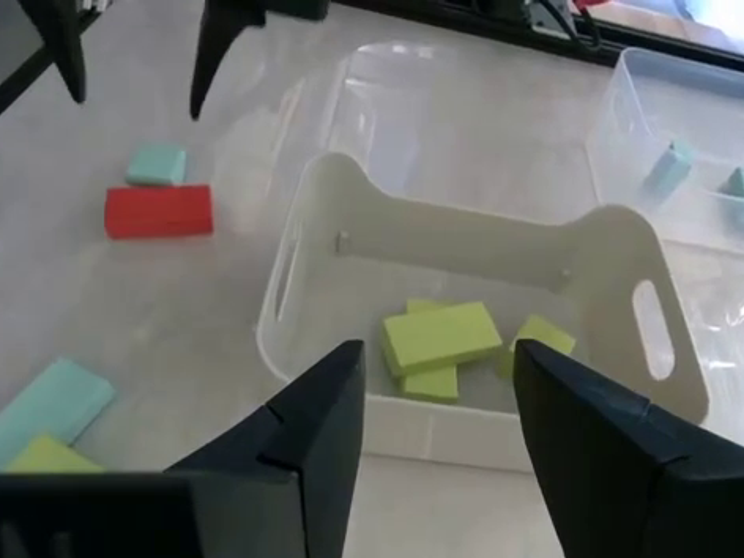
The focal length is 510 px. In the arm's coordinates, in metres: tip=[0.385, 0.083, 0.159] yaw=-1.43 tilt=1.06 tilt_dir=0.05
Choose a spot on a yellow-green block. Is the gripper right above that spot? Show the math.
Yellow-green block: pixel (48, 456)
Going straight down, the gripper lands at: (371, 543)
Offset right in the picture: about -0.137 m
Offset up in the picture: about 0.019 m
Picture right, in the arm's axes = (cos(yaw), sin(yaw)) = (cos(-1.43), sin(-1.43)) = (0.140, -0.990)
Picture up, in the arm's axes = (-sin(yaw), cos(yaw)) = (0.990, 0.140)
Move = offset right * picture right + offset up * picture up = -0.137 * (0.140, -0.990) + 0.019 * (0.990, 0.140) = (0.000, 0.138) m
New position = tip + move = (0.385, 0.083) + (0.000, 0.138) = (0.385, 0.221) m
Distance to move = sqrt(0.000^2 + 0.138^2) = 0.138 m
Lined up (within 0.02 m)? 0.138 >= 0.02, so no
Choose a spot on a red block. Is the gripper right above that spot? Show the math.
Red block: pixel (148, 212)
Going straight down, the gripper lands at: (371, 543)
Offset right in the picture: about -0.145 m
Offset up in the picture: about 0.171 m
Picture right, in the arm's axes = (cos(yaw), sin(yaw)) = (cos(-1.43), sin(-1.43)) = (0.140, -0.990)
Picture up, in the arm's axes = (-sin(yaw), cos(yaw)) = (0.990, 0.140)
Move = offset right * picture right + offset up * picture up = -0.145 * (0.140, -0.990) + 0.171 * (0.990, 0.140) = (0.149, 0.167) m
New position = tip + move = (0.385, 0.083) + (0.149, 0.167) = (0.534, 0.250) m
Distance to move = sqrt(0.149^2 + 0.167^2) = 0.224 m
Lined up (within 0.02 m)? 0.224 >= 0.02, so no
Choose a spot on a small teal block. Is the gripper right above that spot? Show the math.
Small teal block: pixel (156, 167)
Going straight down, the gripper lands at: (371, 543)
Offset right in the picture: about -0.151 m
Offset up in the picture: about 0.209 m
Picture right, in the arm's axes = (cos(yaw), sin(yaw)) = (cos(-1.43), sin(-1.43)) = (0.140, -0.990)
Picture up, in the arm's axes = (-sin(yaw), cos(yaw)) = (0.990, 0.140)
Move = offset right * picture right + offset up * picture up = -0.151 * (0.140, -0.990) + 0.209 * (0.990, 0.140) = (0.186, 0.179) m
New position = tip + move = (0.385, 0.083) + (0.186, 0.179) = (0.571, 0.262) m
Distance to move = sqrt(0.186^2 + 0.179^2) = 0.258 m
Lined up (within 0.02 m)? 0.258 >= 0.02, so no
